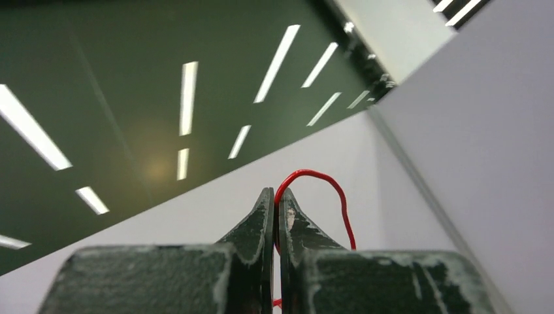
What depth does the camera see the spot at pixel column 485, row 197 at?
That's 85.9 centimeters.
Distance of the spot at pixel column 328, row 161 from the lens?
I'd say 97.4 centimeters.
For this image, is the spot at pixel column 262, row 140 less than 490 centimeters away from the camera? True or false?
True
I'm trying to figure out if the spot at pixel column 91, row 218 or the spot at pixel column 524, row 152 is closer to the camera. Which?
Should be the spot at pixel column 524, row 152.
checking depth order, the spot at pixel column 187, row 14 or the spot at pixel column 452, row 148 nearer the camera?
The spot at pixel column 452, row 148 is nearer the lens.
Give me the direct distance from the spot at pixel column 262, row 140 to the spot at pixel column 328, row 161.
Just about 241.1 centimeters.
